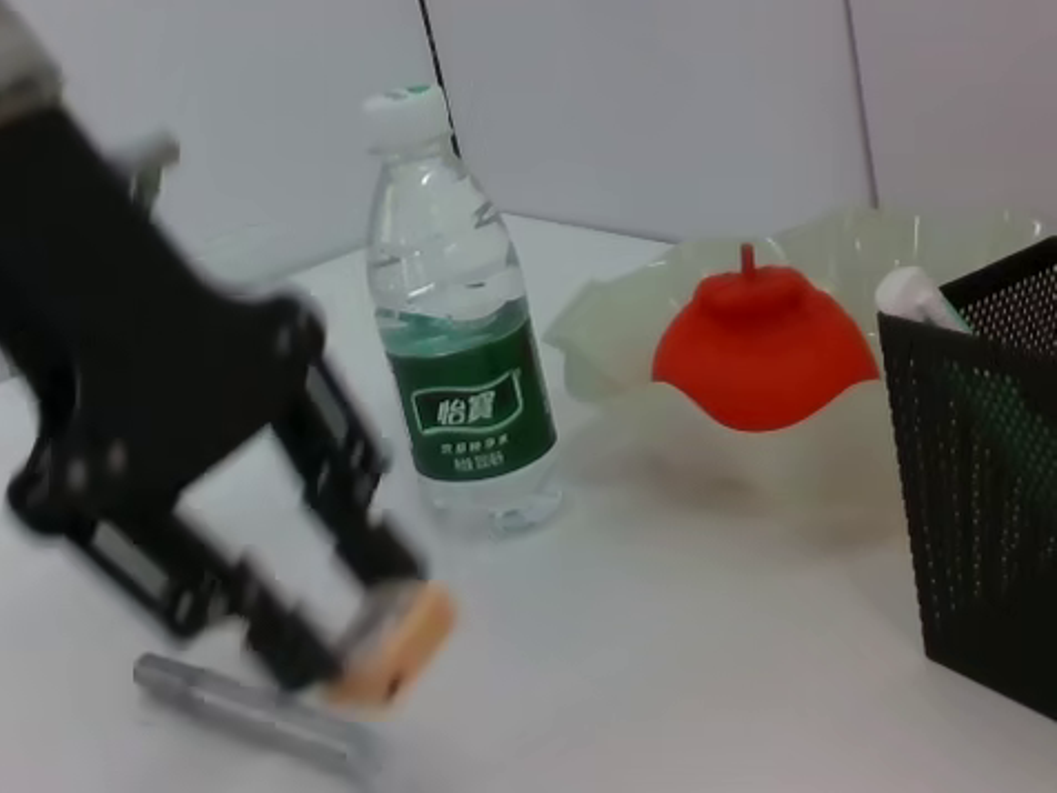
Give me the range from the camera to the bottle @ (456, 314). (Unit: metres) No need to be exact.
about 0.50 m
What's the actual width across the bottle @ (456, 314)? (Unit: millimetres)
about 58 mm
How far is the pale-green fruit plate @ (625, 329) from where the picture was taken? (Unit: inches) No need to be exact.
about 24 in
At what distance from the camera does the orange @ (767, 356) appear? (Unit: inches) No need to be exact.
about 20 in
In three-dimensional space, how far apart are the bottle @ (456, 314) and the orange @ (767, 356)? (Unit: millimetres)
about 122 mm
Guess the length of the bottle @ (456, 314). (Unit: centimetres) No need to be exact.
about 18 cm
